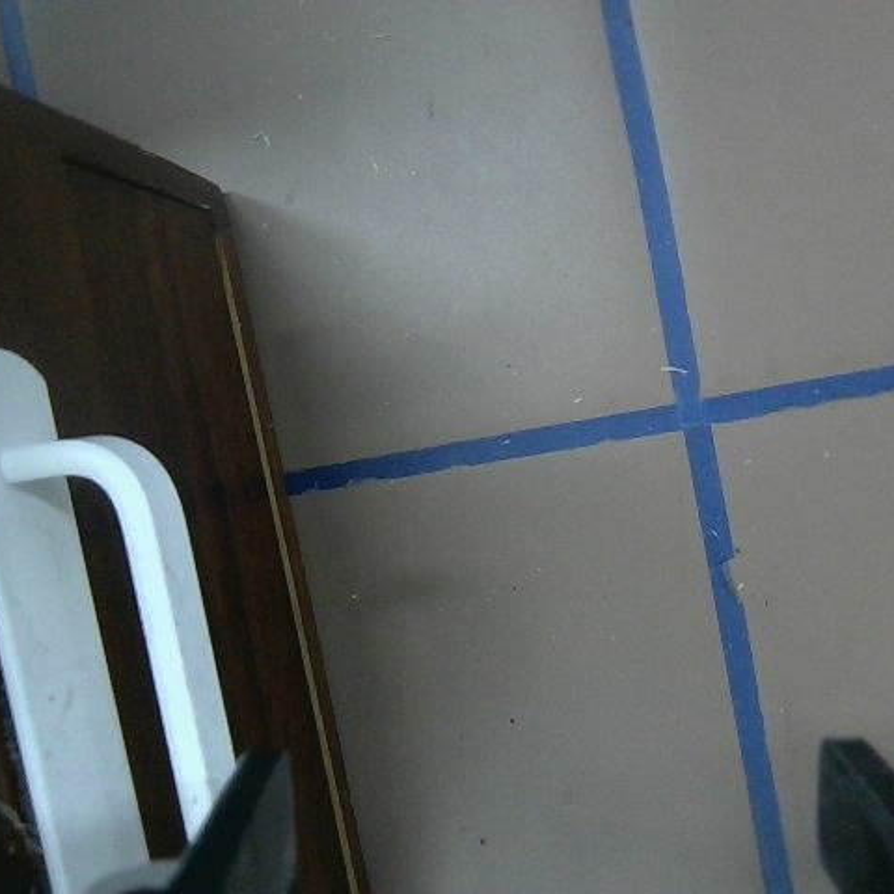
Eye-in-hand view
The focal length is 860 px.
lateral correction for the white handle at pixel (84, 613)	left
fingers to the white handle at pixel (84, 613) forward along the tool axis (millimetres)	37
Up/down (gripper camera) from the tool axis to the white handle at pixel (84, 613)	up
